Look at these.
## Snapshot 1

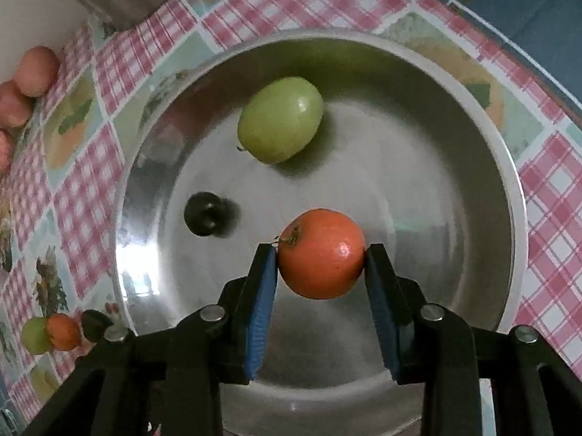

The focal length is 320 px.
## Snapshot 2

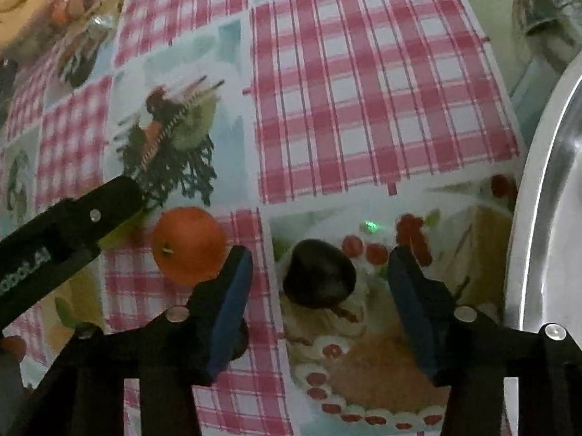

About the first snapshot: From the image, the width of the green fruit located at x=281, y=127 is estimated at 5.0 centimetres.
